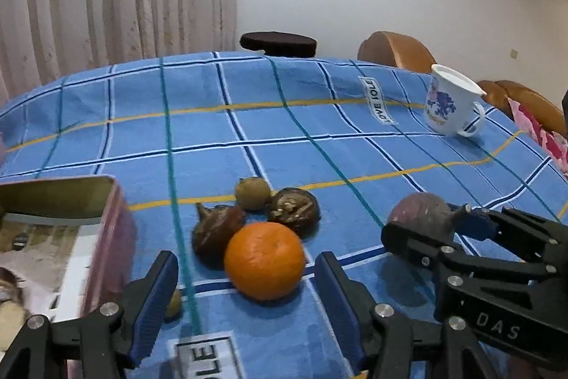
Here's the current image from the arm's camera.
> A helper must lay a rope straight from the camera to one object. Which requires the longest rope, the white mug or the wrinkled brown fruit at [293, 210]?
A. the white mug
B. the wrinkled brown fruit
A
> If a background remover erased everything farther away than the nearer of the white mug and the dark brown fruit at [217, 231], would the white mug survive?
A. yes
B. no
B
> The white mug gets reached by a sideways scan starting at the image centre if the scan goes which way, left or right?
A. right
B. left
A
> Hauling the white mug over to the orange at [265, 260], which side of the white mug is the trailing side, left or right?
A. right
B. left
A
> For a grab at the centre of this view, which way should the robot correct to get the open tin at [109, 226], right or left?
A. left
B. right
A
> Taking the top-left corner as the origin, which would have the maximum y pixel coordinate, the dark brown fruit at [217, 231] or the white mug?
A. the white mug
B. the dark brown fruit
B
